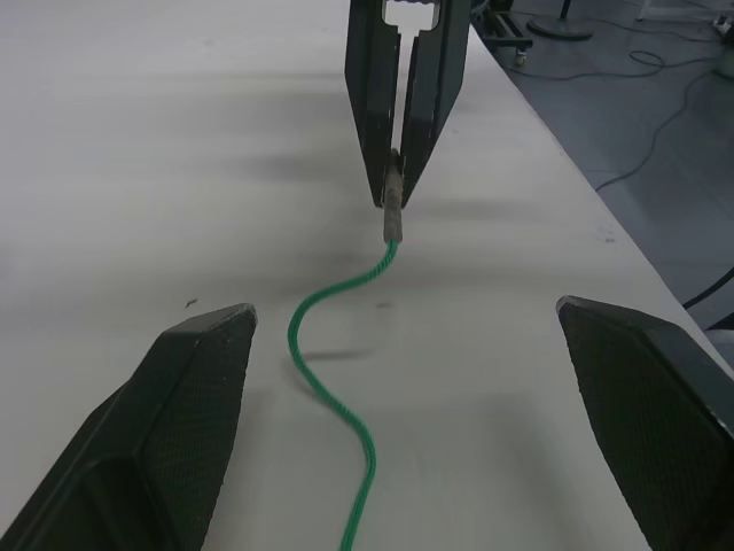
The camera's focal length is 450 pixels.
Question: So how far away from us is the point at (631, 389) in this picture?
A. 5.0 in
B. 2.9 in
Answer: B

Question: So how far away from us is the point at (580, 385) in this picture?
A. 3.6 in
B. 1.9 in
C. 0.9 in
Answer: A

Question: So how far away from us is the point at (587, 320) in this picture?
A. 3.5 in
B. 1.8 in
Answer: A

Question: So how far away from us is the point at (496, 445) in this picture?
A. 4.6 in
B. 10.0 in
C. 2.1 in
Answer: A

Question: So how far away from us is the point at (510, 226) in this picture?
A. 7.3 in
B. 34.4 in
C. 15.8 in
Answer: A

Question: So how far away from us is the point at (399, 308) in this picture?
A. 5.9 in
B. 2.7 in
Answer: A

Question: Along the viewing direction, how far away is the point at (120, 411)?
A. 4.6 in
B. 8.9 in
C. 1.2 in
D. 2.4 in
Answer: D

